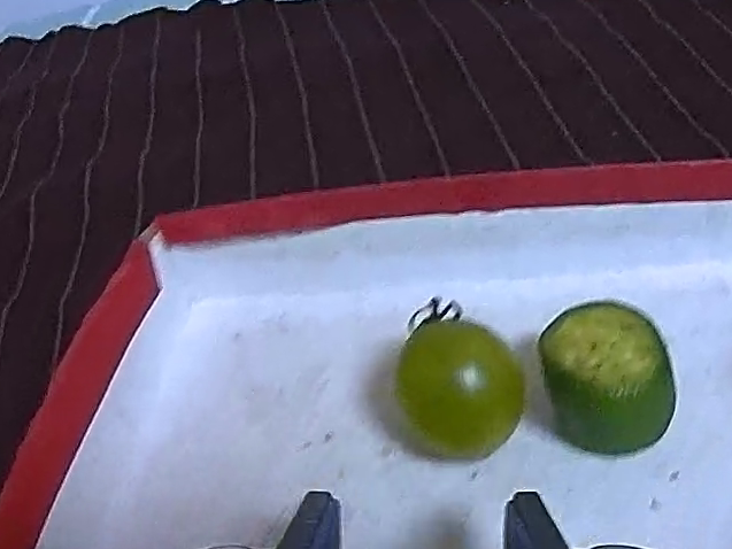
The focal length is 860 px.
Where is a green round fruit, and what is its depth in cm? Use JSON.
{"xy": [460, 385], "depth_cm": 19.9}
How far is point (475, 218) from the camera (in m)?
0.248
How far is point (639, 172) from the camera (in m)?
0.238
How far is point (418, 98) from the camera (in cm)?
35.8
